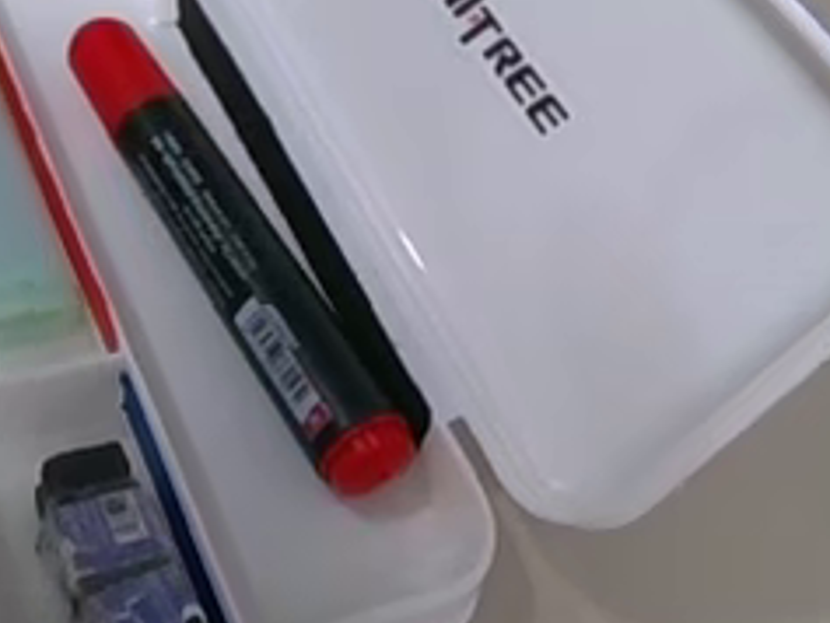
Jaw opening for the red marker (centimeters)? 1.6 centimetres
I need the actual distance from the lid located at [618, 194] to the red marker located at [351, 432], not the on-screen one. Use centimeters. 6.0 centimetres
